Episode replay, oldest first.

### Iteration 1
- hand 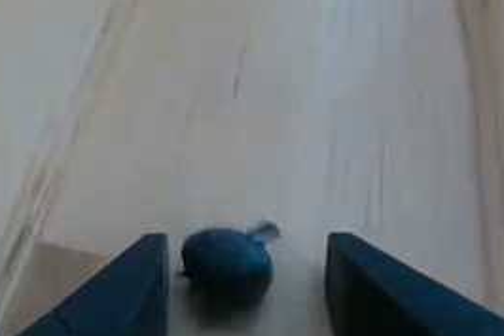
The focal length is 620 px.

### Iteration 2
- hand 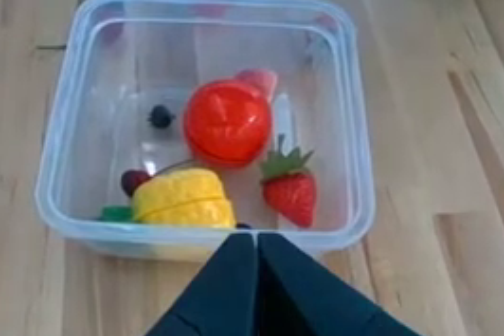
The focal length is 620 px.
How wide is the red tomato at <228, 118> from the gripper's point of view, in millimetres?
53
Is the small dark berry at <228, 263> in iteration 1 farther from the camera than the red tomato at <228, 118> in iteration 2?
No.
